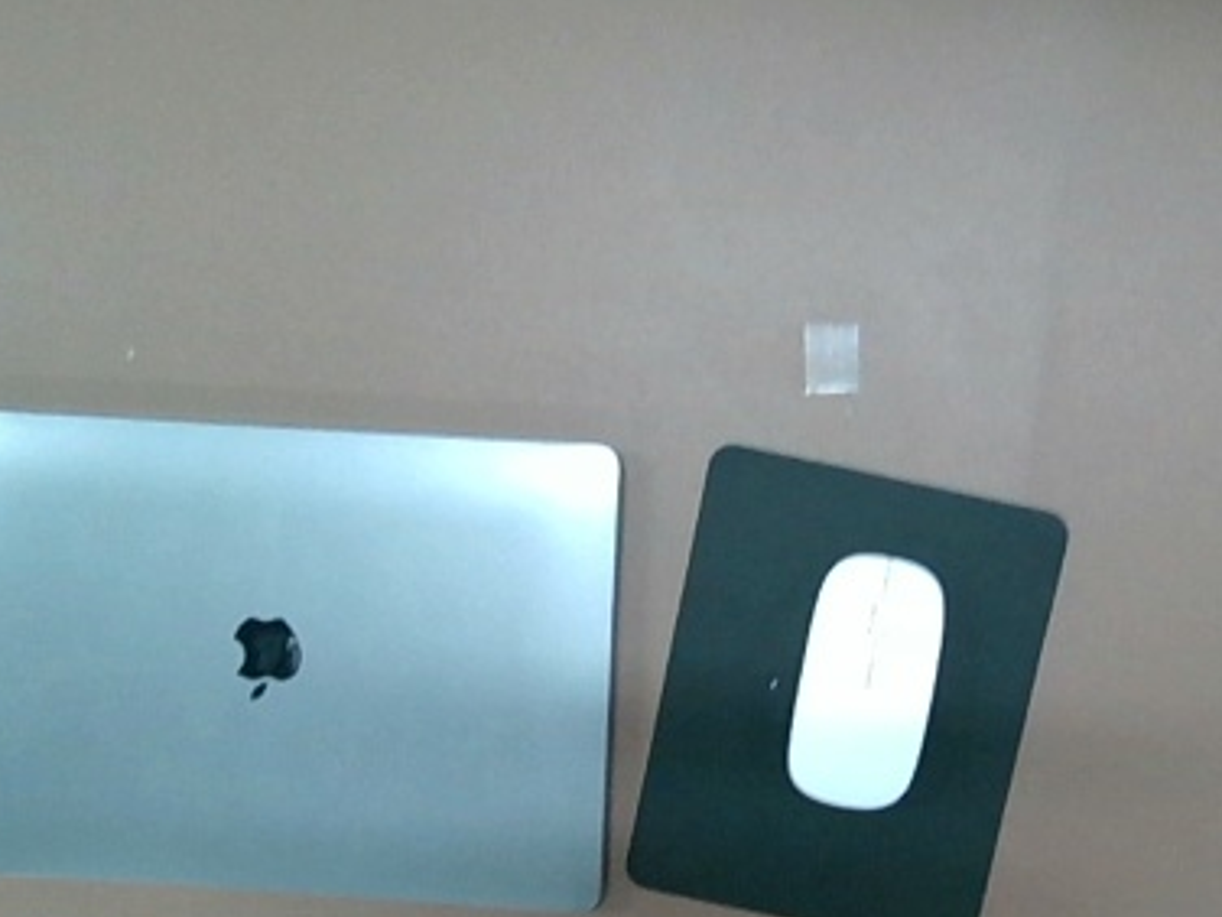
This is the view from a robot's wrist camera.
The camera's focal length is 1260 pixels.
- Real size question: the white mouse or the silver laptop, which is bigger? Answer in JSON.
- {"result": "silver laptop"}
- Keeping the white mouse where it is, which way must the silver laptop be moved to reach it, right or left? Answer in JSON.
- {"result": "right"}
